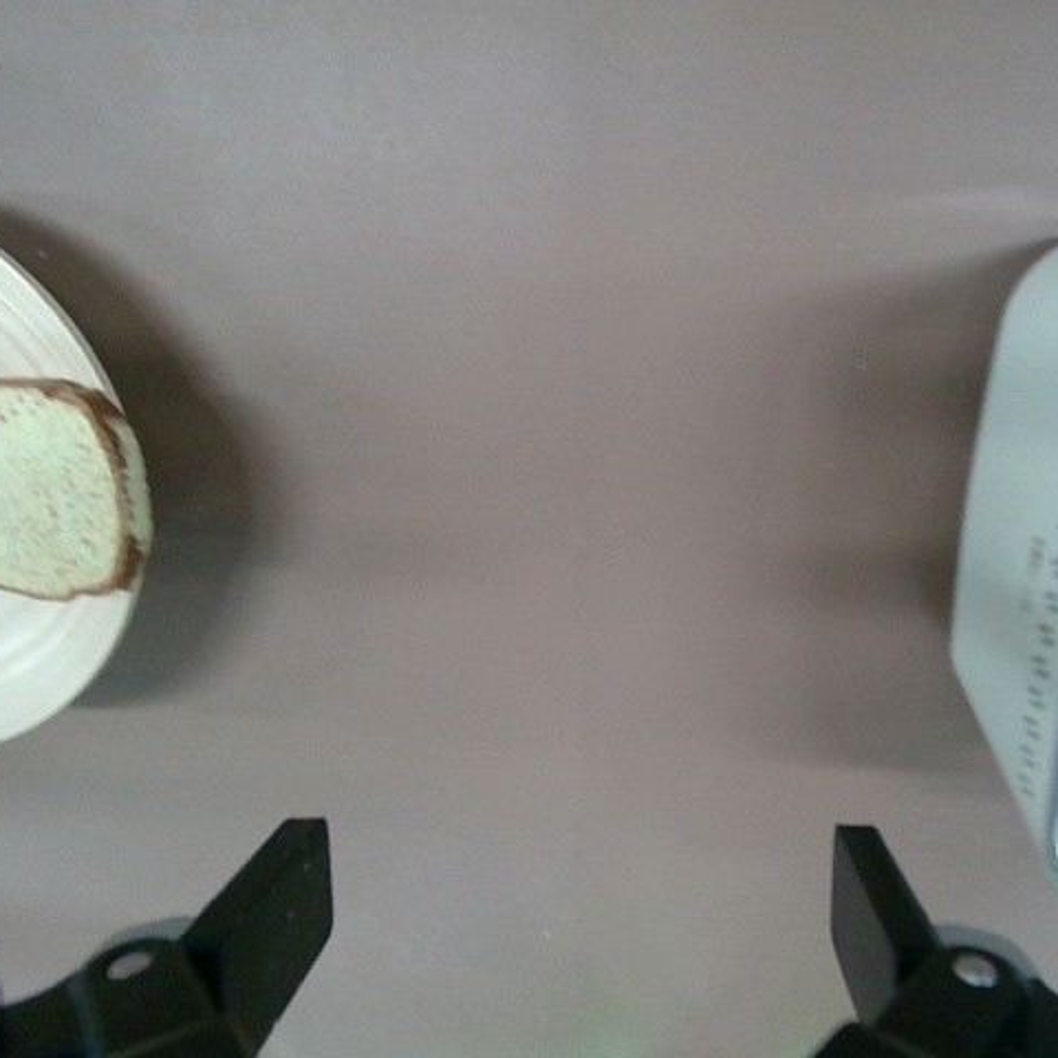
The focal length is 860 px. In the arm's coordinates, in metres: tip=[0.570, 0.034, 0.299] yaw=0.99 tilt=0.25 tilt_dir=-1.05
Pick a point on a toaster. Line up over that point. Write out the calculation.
Toaster: pixel (1048, 596)
Going straight down, the gripper lands at: (682, 457)
Offset right in the picture ≈ 0.143 m
Offset up in the picture ≈ -0.015 m
Picture right, in the arm's axes = (cos(yaw), sin(yaw)) = (cos(0.99), sin(0.99)) = (0.549, 0.836)
Picture up, in the arm's axes = (-sin(yaw), cos(yaw)) = (-0.836, 0.549)
Move = offset right * picture right + offset up * picture up = 0.143 * (0.549, 0.836) + (-0.015) * (-0.836, 0.549) = (0.091, 0.111) m
Goal = tip + move = (0.570, 0.034) + (0.091, 0.111) = (0.661, 0.145) m
Length of the move = sqrt(0.091^2 + 0.111^2) = 0.144 m
Lined up already (within 0.02 m)? 0.144 >= 0.02, so no
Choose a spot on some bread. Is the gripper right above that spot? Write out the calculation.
Bread: pixel (23, 486)
Going straight down, the gripper lands at: (682, 457)
Offset right in the picture ≈ -0.348 m
Offset up in the picture ≈ -0.009 m
Picture right, in the arm's axes = (cos(yaw), sin(yaw)) = (cos(0.99), sin(0.99)) = (0.549, 0.836)
Picture up, in the arm's axes = (-sin(yaw), cos(yaw)) = (-0.836, 0.549)
Move = offset right * picture right + offset up * picture up = -0.348 * (0.549, 0.836) + (-0.009) * (-0.836, 0.549) = (-0.184, -0.296) m
Goal = tip + move = (0.570, 0.034) + (-0.184, -0.296) = (0.386, -0.262) m
Length of the move = sqrt((-0.184)^2 + (-0.296)^2) = 0.349 m
Lined up (within 0.02 m)? 0.349 >= 0.02, so no
